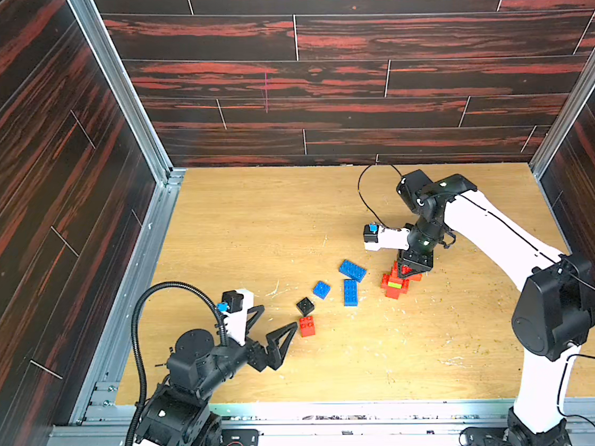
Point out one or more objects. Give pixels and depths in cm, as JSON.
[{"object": "red tall square brick", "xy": [307, 325], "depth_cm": 87.8}, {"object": "small blue square brick", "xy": [320, 289], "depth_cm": 95.4}, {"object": "black square brick", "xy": [305, 306], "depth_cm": 92.4}, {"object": "aluminium front base rails", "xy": [305, 445], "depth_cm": 76.5}]
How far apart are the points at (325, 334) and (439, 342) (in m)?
0.263
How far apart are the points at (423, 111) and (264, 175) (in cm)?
51.6
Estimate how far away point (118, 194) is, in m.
1.018
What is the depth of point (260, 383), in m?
0.838
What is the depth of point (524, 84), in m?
1.017
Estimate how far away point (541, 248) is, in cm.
53.6
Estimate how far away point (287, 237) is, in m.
1.077
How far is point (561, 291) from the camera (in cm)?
55.6
